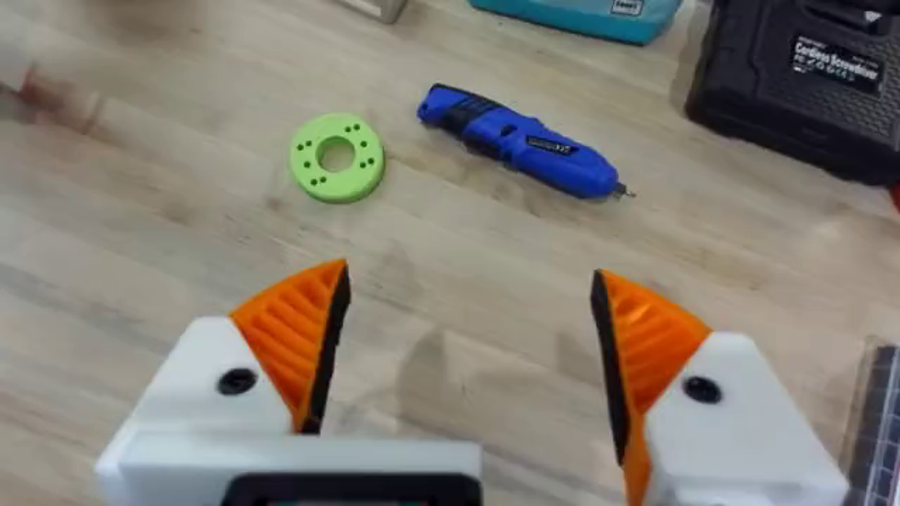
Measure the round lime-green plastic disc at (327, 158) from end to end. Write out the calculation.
Physical size ≈ 8.8 cm
Edges: (290, 158), (383, 158)
Size in pixels = 383 − 290 = 93 px
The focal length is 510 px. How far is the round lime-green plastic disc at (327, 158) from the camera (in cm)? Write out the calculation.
Depth = focal length × physical size ÷ size in pixels = 510 × 8.8 ÷ 93 = 48.3 cm
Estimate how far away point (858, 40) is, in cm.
51.3
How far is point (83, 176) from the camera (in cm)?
49.6
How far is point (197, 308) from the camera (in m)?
0.476
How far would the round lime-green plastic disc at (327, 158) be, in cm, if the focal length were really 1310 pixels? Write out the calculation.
Depth = focal length × physical size ÷ size in pixels = 1310 × 8.8 ÷ 93 = 124.0 cm
